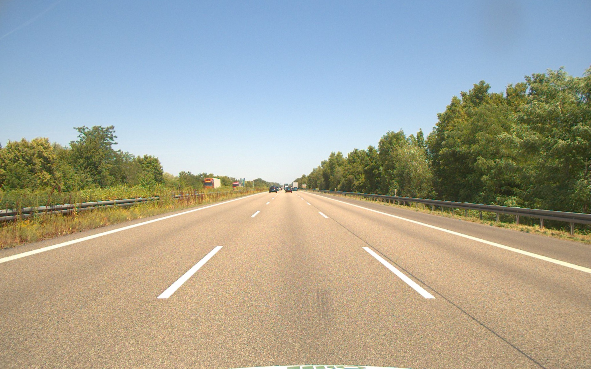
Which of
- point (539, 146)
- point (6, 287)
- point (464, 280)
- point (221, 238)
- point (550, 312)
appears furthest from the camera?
point (539, 146)

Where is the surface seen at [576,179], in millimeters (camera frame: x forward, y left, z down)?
(23849, -13270, -105)

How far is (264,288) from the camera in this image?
7.59 m

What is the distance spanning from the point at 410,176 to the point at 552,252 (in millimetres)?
34527

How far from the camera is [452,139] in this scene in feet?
116

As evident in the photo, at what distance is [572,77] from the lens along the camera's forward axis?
72.4 ft

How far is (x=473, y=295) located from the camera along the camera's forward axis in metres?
7.18

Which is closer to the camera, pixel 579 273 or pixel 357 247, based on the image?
pixel 579 273

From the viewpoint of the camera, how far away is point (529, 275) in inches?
354

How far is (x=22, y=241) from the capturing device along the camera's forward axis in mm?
12843

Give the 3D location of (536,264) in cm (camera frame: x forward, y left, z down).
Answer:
(1033, -491, 165)

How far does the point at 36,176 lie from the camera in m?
66.6

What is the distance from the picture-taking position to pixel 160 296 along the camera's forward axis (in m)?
6.97

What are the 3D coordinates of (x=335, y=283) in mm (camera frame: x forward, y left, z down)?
(7987, -575, 1565)

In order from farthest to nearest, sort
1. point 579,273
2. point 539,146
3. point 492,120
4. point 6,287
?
point 492,120 > point 539,146 > point 579,273 > point 6,287

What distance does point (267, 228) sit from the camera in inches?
727

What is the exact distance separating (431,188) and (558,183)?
20.4 m

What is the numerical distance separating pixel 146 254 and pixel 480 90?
38.1m

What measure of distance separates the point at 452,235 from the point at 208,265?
9714mm

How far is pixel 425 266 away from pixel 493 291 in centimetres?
253

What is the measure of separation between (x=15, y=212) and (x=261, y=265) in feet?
30.4

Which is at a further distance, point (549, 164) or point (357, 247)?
point (549, 164)
